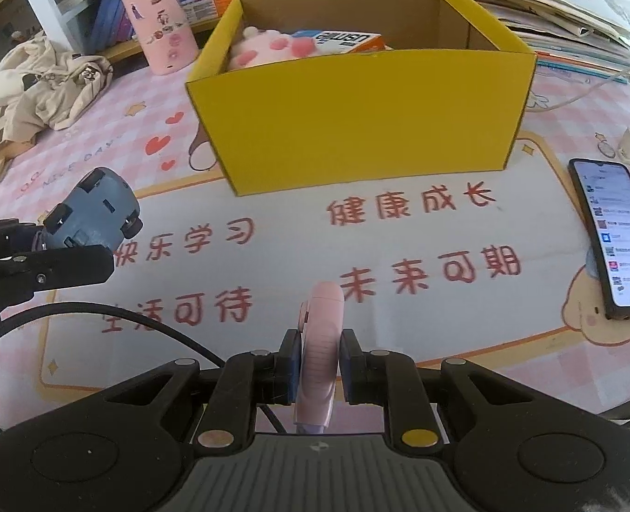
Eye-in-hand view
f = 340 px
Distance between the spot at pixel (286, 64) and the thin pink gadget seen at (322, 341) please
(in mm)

163

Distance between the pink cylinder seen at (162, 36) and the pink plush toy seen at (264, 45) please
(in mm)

289

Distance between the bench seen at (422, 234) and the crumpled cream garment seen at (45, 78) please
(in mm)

657

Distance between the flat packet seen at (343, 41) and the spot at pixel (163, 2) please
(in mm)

321

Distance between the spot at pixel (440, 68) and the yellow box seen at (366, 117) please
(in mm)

63

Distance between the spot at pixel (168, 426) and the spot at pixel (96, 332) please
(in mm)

243

